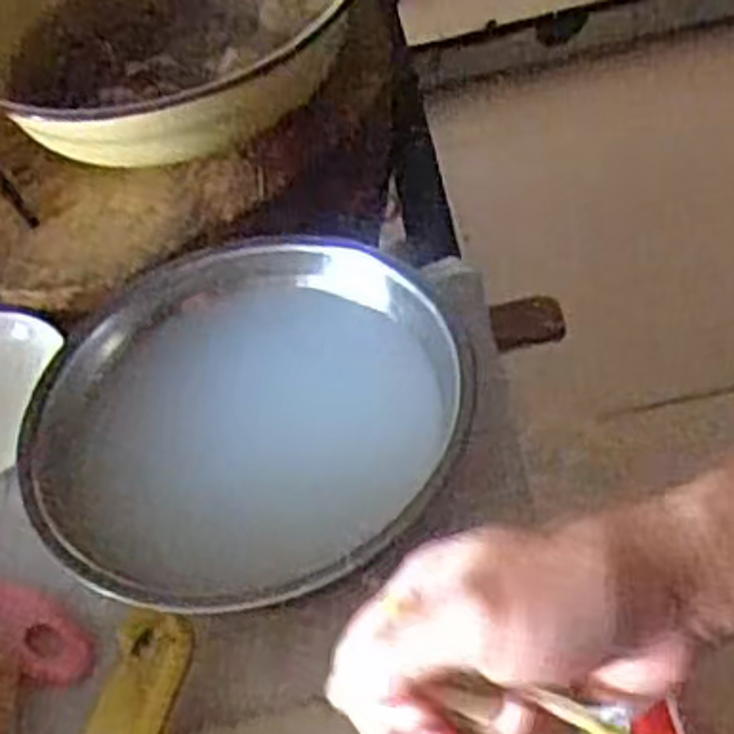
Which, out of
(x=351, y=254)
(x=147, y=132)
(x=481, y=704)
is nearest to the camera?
(x=481, y=704)

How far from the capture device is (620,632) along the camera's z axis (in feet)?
1.01

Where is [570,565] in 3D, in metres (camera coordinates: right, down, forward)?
(0.054, 0.052, 0.304)

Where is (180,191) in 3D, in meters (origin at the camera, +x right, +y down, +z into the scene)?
(-0.100, -0.094, 0.606)

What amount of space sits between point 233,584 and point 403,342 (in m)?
0.13

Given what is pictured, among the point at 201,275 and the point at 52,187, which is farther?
the point at 52,187

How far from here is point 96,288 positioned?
57.6 centimetres

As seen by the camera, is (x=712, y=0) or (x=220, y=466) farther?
(x=712, y=0)

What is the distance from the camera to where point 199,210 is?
595 mm

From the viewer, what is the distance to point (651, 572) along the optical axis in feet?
1.00

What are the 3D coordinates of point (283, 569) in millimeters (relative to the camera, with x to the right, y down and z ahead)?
(-34, 82, 466)

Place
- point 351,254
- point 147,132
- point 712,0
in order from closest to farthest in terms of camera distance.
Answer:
1. point 351,254
2. point 147,132
3. point 712,0

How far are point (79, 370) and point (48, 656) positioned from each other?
0.12m

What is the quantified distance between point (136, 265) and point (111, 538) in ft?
0.55

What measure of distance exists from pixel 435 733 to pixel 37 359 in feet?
1.08

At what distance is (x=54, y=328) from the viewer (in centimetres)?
57.5

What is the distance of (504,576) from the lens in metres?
0.30

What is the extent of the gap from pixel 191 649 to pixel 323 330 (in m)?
0.16

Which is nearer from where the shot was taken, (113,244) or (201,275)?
(201,275)

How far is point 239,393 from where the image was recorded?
509 millimetres

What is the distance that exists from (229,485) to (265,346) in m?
0.07

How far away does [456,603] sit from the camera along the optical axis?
0.31 metres

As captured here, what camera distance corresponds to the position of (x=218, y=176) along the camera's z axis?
2.002 feet
